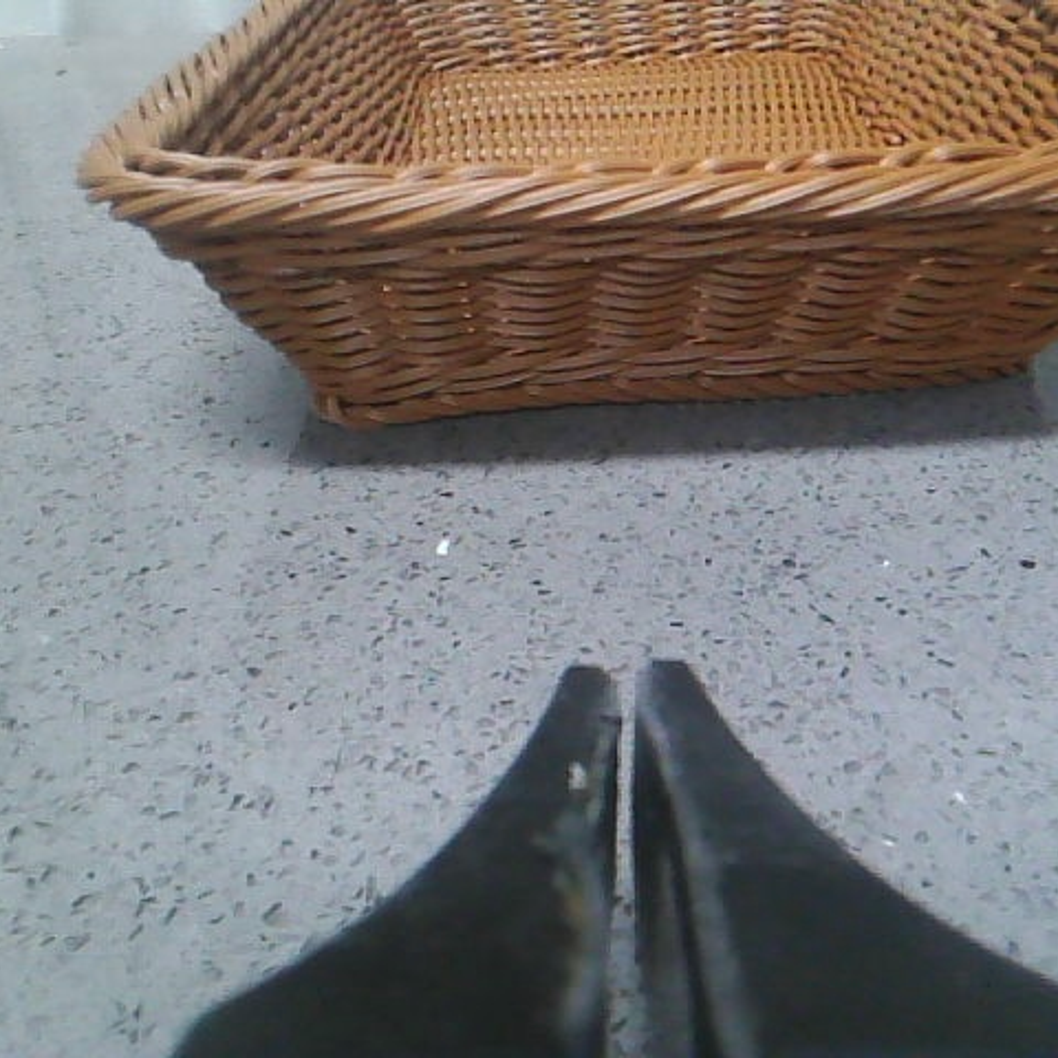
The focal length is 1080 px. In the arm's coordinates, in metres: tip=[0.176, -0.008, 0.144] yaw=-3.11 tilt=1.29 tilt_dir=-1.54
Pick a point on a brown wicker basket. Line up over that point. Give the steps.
Brown wicker basket: at (684, 243)
Spot straight below the gripper: (610, 998)
Error right in the picture ~ 0.014 m
Error up in the picture ~ 0.121 m
Picture right, in the arm's axes = (cos(yaw), sin(yaw)) = (cos(-3.11), sin(-3.11)) = (-1.000, -0.032)
Picture up, in the arm's axes = (-sin(yaw), cos(yaw)) = (0.032, -1.000)
Move = error right * picture right + error up * picture up = 0.014 * (-1.000, -0.032) + 0.121 * (0.032, -1.000) = (-0.010, -0.121) m
Goal = tip + move = (0.176, -0.008) + (-0.010, -0.121) = (0.166, -0.129) m
Distance to move = sqrt((-0.010)**2 + (-0.121)**2) = 0.121 m
Already lined up (within 0.02 m)? 0.121 >= 0.02, so no
